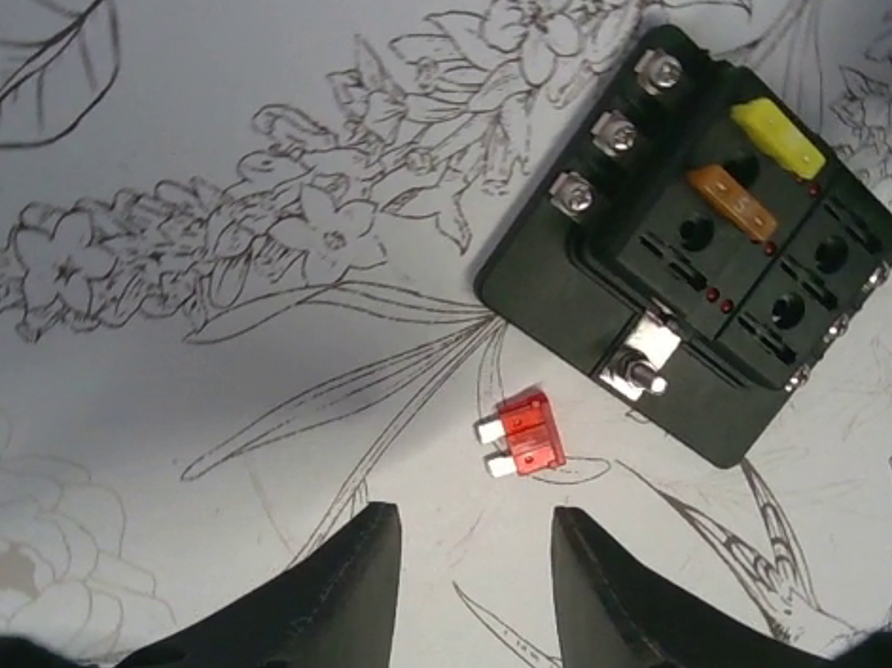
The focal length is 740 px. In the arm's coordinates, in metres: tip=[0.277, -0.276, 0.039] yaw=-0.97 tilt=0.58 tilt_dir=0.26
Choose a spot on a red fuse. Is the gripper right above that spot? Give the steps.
Red fuse: at (523, 422)
Going straight down, the gripper lands at: (424, 457)
Offset right in the image: about 0.024 m
Offset up in the image: about 0.009 m
Image right, in the arm's axes = (cos(yaw), sin(yaw)) = (cos(-0.97), sin(-0.97)) = (0.565, -0.825)
Image up, in the arm's axes = (-sin(yaw), cos(yaw)) = (0.825, 0.565)
Move = offset right * image right + offset up * image up = 0.024 * (0.565, -0.825) + 0.009 * (0.825, 0.565) = (0.021, -0.015) m
New position = tip + move = (0.277, -0.276) + (0.021, -0.015) = (0.298, -0.291) m
Distance to move = sqrt(0.021^2 + (-0.015)^2) = 0.026 m
Lined up (within 0.02 m)? 0.026 >= 0.02, so no
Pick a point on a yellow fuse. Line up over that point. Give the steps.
Yellow fuse: at (775, 135)
Going straight down, the gripper lands at: (424, 457)
Offset right in the image: about 0.065 m
Offset up in the image: about 0.074 m
Image right, in the arm's axes = (cos(yaw), sin(yaw)) = (cos(-0.97), sin(-0.97)) = (0.565, -0.825)
Image up, in the arm's axes = (-sin(yaw), cos(yaw)) = (0.825, 0.565)
Move = offset right * image right + offset up * image up = 0.065 * (0.565, -0.825) + 0.074 * (0.825, 0.565) = (0.098, -0.012) m
New position = tip + move = (0.277, -0.276) + (0.098, -0.012) = (0.375, -0.288) m
Distance to move = sqrt(0.098^2 + (-0.012)^2) = 0.099 m
Lined up to begin with (within 0.02 m)? 0.099 >= 0.02, so no
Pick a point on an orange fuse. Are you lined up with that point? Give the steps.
Orange fuse: at (713, 182)
Going straight down, the gripper lands at: (424, 457)
Offset right in the image: about 0.053 m
Offset up in the image: about 0.065 m
Image right, in the arm's axes = (cos(yaw), sin(yaw)) = (cos(-0.97), sin(-0.97)) = (0.565, -0.825)
Image up, in the arm's axes = (-sin(yaw), cos(yaw)) = (0.825, 0.565)
Move = offset right * image right + offset up * image up = 0.053 * (0.565, -0.825) + 0.065 * (0.825, 0.565) = (0.084, -0.007) m
New position = tip + move = (0.277, -0.276) + (0.084, -0.007) = (0.361, -0.283) m
Distance to move = sqrt(0.084^2 + (-0.007)^2) = 0.084 m
Lined up (within 0.02 m)? 0.084 >= 0.02, so no
